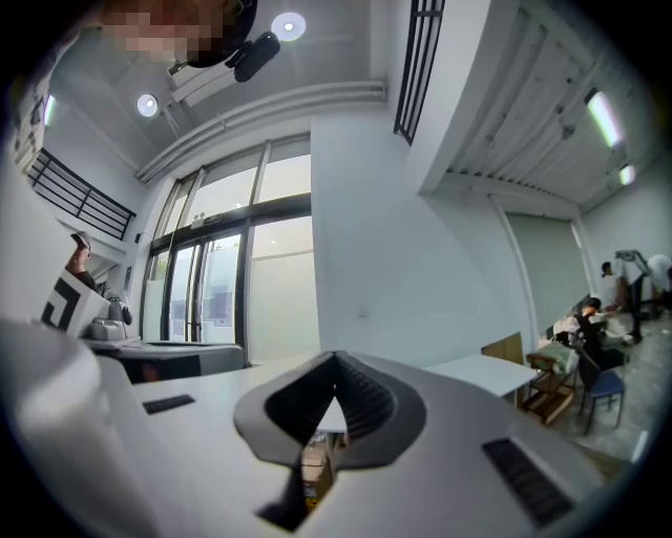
how far away is the surface at (272, 169) from the camera in this shot
about 2.23 m

Compute the depth of the surface at (270, 132) in camera coordinates.
about 2.29 m

Calculate the distance from the surface at (238, 173) to the surface at (327, 142).
about 1.63 m

Give the depth of the surface at (195, 317) relative to the camera.
about 1.56 m

